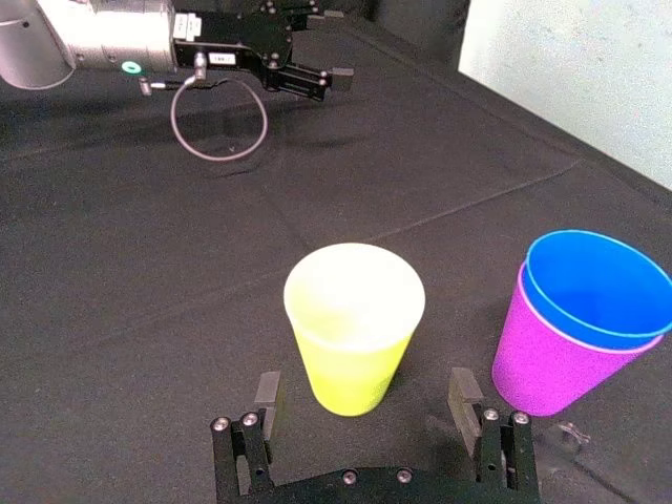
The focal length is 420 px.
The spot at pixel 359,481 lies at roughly 4.6in from the camera.
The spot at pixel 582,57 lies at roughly 27.3in from the camera.
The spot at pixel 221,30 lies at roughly 13.4in from the camera.
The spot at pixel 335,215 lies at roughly 14.0in from the camera.
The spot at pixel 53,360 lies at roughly 9.9in from the camera.
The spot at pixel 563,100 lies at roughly 29.5in from the camera.
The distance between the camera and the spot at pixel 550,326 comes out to 7.0in.
